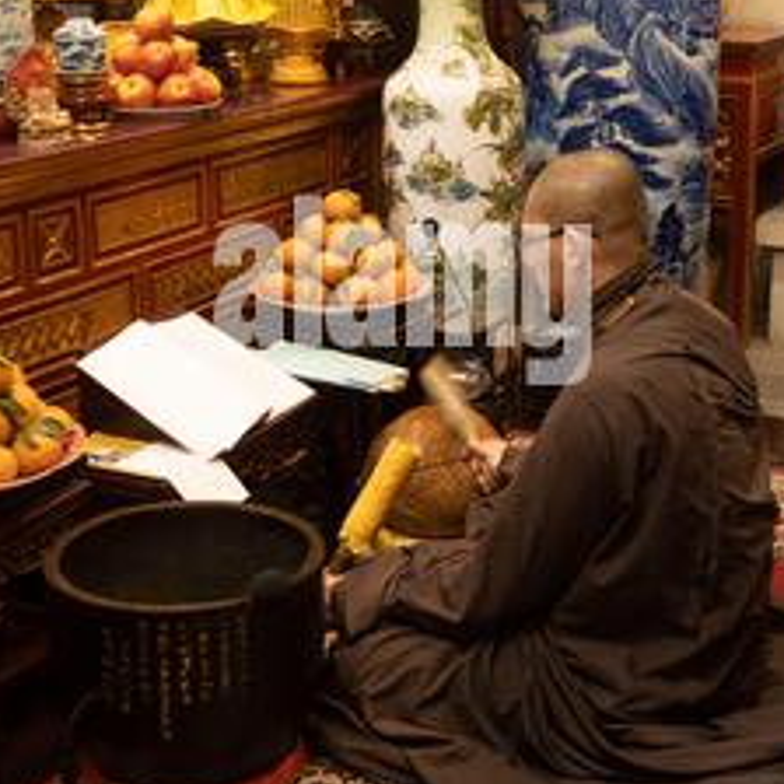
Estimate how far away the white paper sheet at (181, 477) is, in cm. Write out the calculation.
Edges: (118, 459), (249, 496)
Actual size: about 24.0 cm
Size in the image = sqrt((249 - 118)^2 + (496 - 459)^2) = 136 px
Focal length: about 1560 px
Distance from the camera = focal length * actual size / size in the image = 1560 * 24.0 / 136 = 275.3 cm
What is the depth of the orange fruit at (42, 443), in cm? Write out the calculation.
Edges: (41, 417), (41, 473)
Actual size: about 9.0 cm
Size in the image = 473 - 417 = 56 px
Distance from the camera = focal length * actual size / size in the image = 1560 * 9.0 / 56 = 250.7 cm
